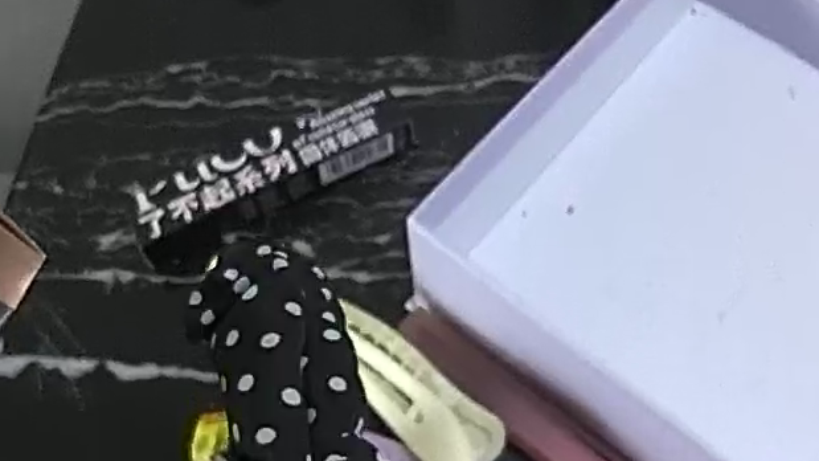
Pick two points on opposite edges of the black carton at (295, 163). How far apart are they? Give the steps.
Real size: about 11.1 cm
Endpoints: (141, 239), (395, 115)
Size in the image = sqrt((395 - 141)^2 + (239 - 115)^2) = 283 px
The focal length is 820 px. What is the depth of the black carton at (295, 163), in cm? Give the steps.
Distance = focal length * real size / size in the image = 820 * 11.1 / 283 = 32.2 cm
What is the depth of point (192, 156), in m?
0.345
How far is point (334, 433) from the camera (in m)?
0.127
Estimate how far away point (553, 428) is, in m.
0.254
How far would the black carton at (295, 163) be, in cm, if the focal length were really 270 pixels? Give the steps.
Distance = focal length * real size / size in the image = 270 * 11.1 / 283 = 10.6 cm
